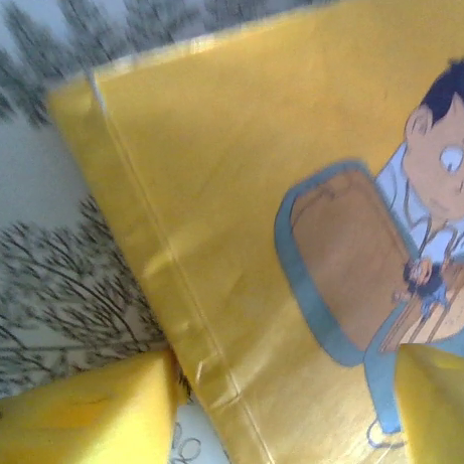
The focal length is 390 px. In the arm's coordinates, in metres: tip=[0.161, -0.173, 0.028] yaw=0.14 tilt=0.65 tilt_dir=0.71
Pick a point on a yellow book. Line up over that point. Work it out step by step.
Yellow book: pixel (257, 212)
Going straight down, the gripper lands at: (274, 357)
Error right in the image: about -0.003 m
Error up in the image: about 0.037 m
Image right, in the arm's axes = (cos(yaw), sin(yaw)) = (cos(0.14), sin(0.14)) = (0.990, 0.140)
Image up, in the arm's axes = (-sin(yaw), cos(yaw)) = (-0.140, 0.990)
Move = error right * image right + error up * image up = -0.003 * (0.990, 0.140) + 0.037 * (-0.140, 0.990) = (-0.008, 0.036) m
Target = tip + move = (0.161, -0.173) + (-0.008, 0.036) = (0.153, -0.137) m
Length of the move = sqrt((-0.008)^2 + 0.036^2) = 0.037 m
Lined up already (within 0.02 m)? 0.037 >= 0.02, so no
